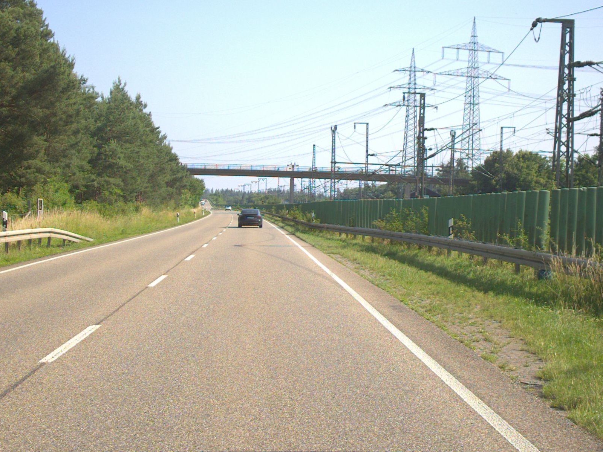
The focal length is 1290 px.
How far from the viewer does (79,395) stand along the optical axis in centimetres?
1030

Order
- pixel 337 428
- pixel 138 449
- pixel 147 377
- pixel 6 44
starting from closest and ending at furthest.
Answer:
pixel 138 449 → pixel 337 428 → pixel 147 377 → pixel 6 44

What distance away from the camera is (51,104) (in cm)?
7313

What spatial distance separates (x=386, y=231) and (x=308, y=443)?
44025mm

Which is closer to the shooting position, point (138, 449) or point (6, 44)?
point (138, 449)

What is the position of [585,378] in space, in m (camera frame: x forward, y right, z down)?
(11.54, 2.52, 1.35)

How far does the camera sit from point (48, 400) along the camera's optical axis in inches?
394

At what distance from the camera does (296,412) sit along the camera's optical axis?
31.5ft

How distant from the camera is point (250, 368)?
39.8 feet

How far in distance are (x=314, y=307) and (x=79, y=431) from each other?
10.9m

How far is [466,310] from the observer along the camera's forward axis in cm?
1961

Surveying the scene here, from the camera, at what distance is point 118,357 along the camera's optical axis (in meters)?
12.8

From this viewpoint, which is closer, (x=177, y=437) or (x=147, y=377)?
(x=177, y=437)

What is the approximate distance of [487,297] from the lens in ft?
75.7

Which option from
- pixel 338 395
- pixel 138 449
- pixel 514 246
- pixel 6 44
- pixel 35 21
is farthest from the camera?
pixel 35 21

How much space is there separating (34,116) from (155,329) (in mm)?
64984

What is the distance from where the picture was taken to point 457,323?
17.5 meters

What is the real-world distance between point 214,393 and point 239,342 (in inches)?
154

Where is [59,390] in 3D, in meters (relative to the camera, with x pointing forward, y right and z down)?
(10.54, -1.98, 1.33)

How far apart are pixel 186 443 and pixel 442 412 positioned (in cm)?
226

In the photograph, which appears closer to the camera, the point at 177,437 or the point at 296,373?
the point at 177,437

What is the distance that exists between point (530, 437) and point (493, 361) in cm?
430

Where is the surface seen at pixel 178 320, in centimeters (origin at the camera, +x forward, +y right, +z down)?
(1721, -165, 125)
